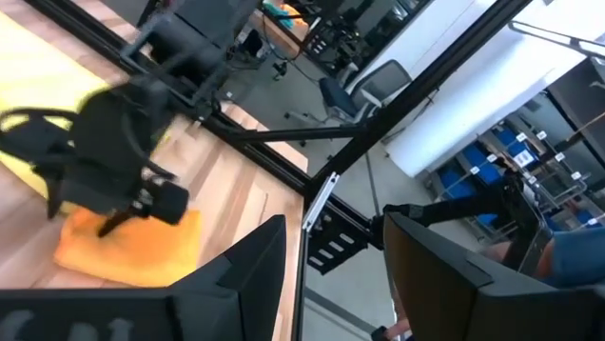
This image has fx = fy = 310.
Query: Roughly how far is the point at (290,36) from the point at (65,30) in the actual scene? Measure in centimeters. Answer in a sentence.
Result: The point at (290,36) and the point at (65,30) are 126.3 cm apart.
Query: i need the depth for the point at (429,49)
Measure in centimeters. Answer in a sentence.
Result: The z-distance from the camera to the point at (429,49) is 376.2 cm.
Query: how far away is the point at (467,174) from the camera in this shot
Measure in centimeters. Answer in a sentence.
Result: The distance from the camera to the point at (467,174) is 440.3 cm.
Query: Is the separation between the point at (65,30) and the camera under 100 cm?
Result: yes
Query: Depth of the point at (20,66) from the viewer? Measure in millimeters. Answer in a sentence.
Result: The distance from the camera to the point at (20,66) is 467 mm.
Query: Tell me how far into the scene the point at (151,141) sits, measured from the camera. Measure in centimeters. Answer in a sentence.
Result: The distance between the lens and the point at (151,141) is 27.5 cm.
